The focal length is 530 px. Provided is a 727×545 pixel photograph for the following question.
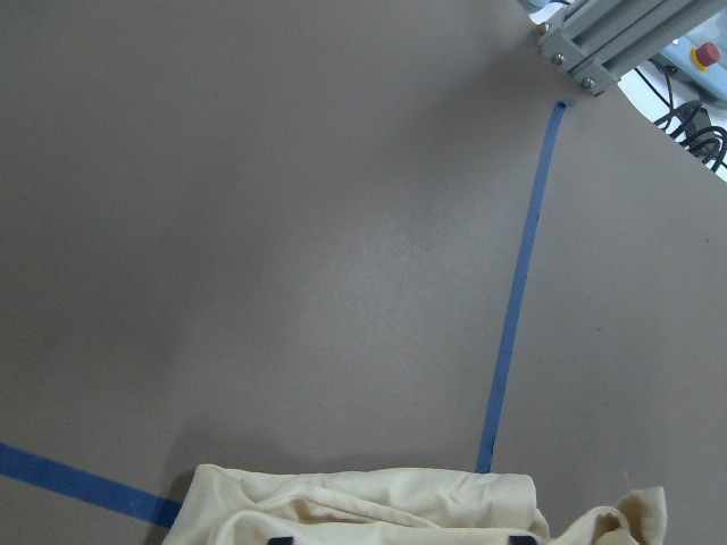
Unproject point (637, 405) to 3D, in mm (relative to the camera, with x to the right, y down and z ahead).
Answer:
(188, 90, 363)

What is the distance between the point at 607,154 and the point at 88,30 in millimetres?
366

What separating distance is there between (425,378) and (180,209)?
156 millimetres

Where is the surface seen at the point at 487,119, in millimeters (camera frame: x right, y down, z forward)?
(86, -108, 367)

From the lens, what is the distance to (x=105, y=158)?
0.800 feet

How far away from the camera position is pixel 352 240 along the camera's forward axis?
0.29 metres

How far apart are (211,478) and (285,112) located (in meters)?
0.19

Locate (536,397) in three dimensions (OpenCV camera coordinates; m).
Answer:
(0.106, 0.075, 0.324)

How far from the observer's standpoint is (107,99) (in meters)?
0.25

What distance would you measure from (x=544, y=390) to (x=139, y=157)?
265 mm

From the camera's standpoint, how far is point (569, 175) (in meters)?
0.39

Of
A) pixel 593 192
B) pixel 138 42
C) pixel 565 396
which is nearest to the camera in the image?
pixel 138 42

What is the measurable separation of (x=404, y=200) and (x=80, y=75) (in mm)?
179

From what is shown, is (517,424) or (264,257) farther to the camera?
(517,424)

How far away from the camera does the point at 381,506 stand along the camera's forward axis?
243 millimetres

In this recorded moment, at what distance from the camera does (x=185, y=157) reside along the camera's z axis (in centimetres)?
26.1

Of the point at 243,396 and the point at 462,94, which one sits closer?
the point at 243,396

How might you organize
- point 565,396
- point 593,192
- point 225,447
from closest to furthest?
point 225,447, point 565,396, point 593,192

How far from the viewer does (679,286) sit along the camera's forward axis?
16.49 inches

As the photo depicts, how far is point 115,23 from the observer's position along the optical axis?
0.26 meters

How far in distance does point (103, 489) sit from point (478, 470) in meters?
0.19

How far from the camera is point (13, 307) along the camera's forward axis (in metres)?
0.21

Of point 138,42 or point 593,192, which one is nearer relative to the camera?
point 138,42
